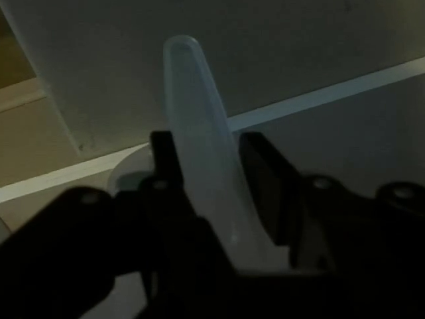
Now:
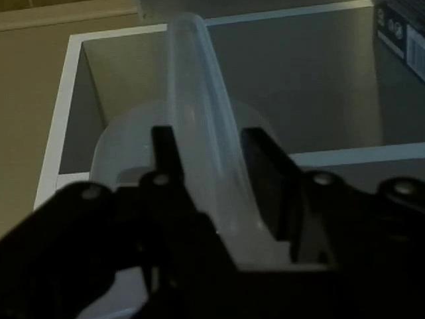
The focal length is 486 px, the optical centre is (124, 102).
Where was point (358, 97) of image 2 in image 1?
out of view
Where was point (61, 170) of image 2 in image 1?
out of view
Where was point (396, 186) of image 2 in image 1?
on the gripper
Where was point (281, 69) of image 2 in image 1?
hidden
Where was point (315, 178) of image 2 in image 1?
on the gripper
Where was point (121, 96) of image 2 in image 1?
hidden
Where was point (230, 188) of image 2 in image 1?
moved
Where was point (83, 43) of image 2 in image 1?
out of view
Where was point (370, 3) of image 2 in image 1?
out of view
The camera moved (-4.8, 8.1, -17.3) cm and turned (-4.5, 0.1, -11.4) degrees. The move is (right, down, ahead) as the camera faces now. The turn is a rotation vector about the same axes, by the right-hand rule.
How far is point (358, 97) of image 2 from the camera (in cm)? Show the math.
In image 1: out of view, so can't triangulate
Depth ≈ 49.7 cm
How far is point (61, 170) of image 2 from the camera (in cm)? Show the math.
In image 1: out of view, so can't triangulate
Depth ≈ 34.9 cm
